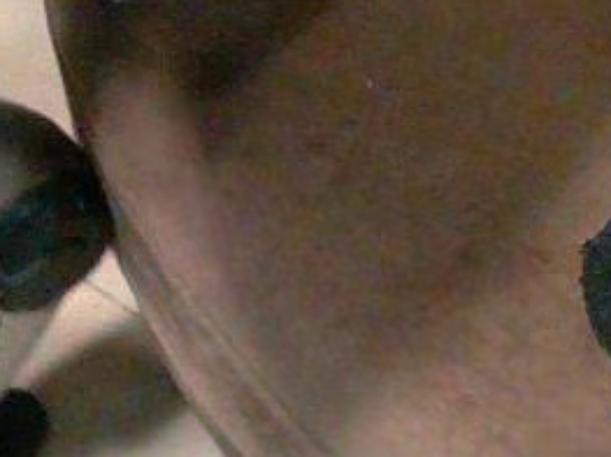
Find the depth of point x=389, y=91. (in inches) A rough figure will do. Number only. 15
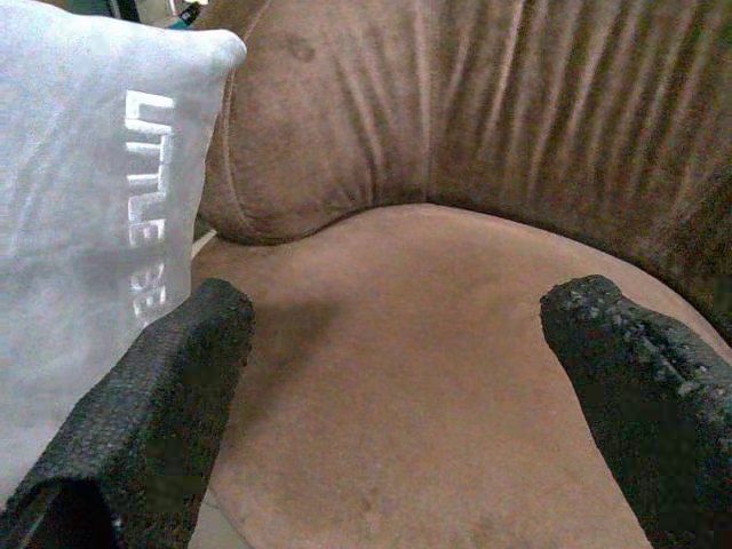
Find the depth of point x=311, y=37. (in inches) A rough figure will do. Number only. 20
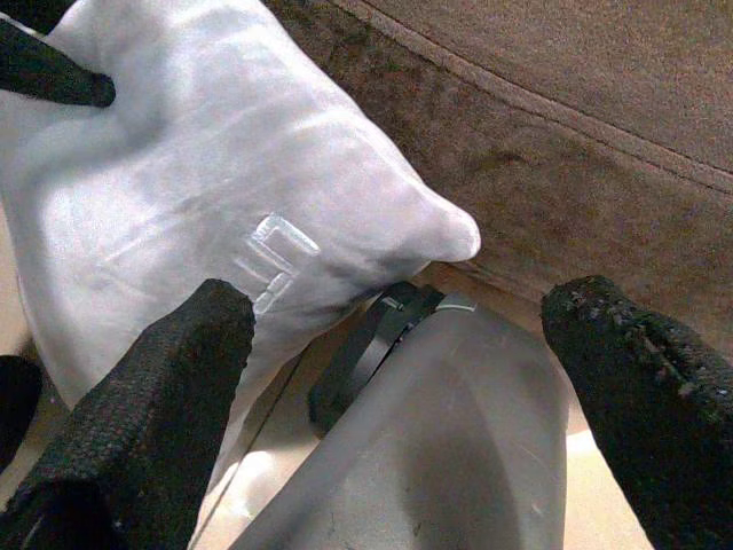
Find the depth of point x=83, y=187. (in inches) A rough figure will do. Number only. 9
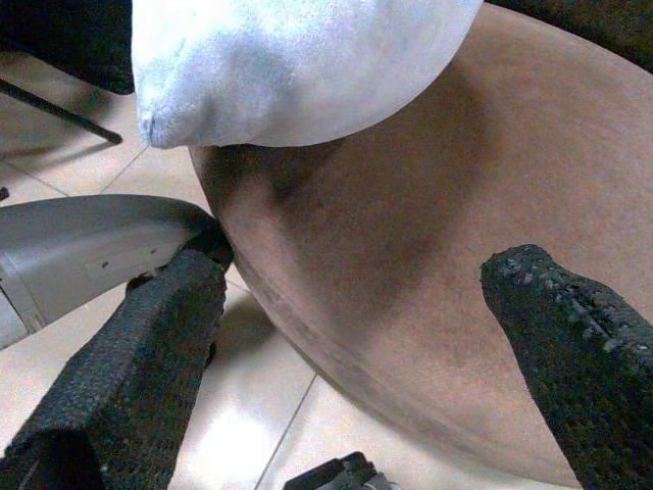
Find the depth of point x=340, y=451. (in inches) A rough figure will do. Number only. 22
